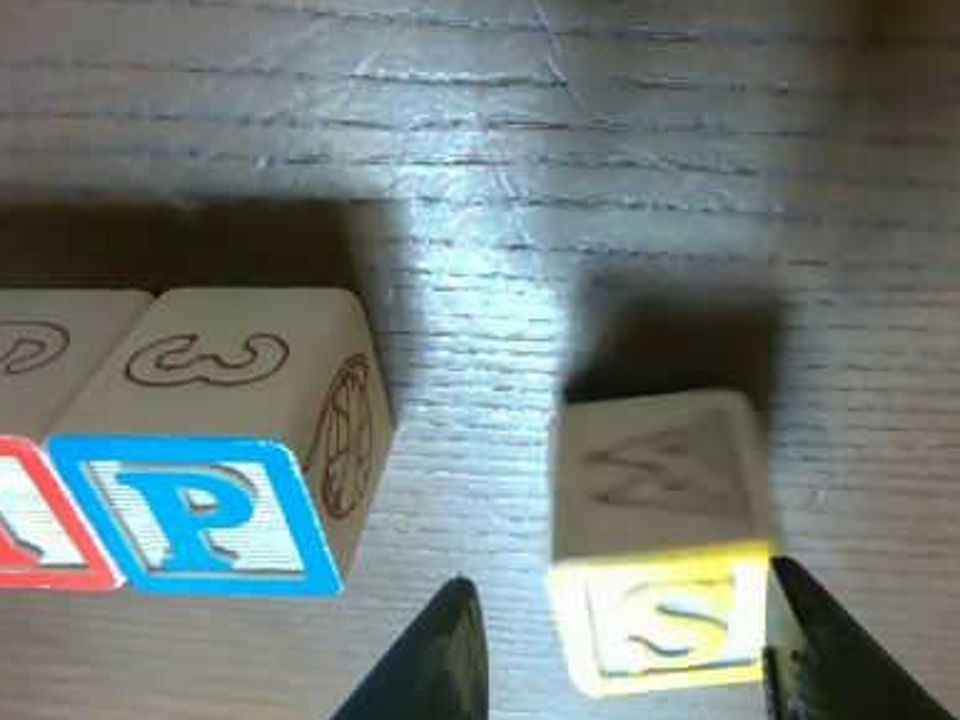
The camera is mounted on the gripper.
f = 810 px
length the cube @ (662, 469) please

Best guess, 4.0 centimetres.

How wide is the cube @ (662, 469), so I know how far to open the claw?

Just about 2.7 centimetres.

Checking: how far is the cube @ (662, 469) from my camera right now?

The cube @ (662, 469) sits about 11.0 centimetres away.

